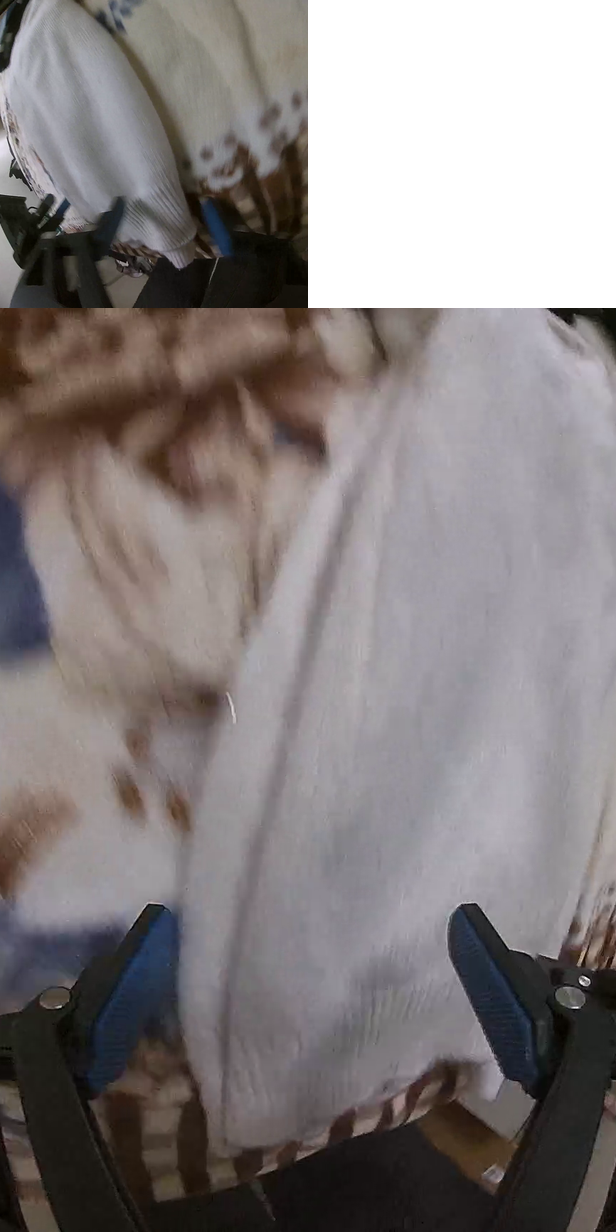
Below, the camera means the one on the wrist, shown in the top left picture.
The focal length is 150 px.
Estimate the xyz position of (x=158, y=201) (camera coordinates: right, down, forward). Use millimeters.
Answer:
(4, 40, 119)

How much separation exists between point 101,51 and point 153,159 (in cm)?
9.5

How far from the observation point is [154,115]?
0.102 meters

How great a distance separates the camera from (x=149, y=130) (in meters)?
0.102

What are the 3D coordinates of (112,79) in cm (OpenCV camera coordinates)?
(-3.0, -5.3, 9.1)

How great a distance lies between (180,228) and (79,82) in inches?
6.42

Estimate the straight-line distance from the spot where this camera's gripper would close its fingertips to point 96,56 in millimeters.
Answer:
137

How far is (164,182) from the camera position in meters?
0.114

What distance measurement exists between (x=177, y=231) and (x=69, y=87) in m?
0.172

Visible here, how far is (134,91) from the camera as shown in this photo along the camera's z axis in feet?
0.309

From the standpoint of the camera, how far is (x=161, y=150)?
10.8cm

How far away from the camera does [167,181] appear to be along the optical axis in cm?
11.4

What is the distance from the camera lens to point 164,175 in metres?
0.112

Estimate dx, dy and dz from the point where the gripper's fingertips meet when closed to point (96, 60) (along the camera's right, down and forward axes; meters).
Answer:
(-0.057, -0.114, -0.038)

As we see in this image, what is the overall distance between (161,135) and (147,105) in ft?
0.079

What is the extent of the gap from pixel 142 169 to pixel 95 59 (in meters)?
0.096

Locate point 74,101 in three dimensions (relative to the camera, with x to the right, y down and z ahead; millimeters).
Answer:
(-75, -49, 116)

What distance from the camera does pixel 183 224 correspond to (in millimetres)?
127

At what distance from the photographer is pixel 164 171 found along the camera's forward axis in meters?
0.112

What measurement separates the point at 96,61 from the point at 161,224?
14.9 cm
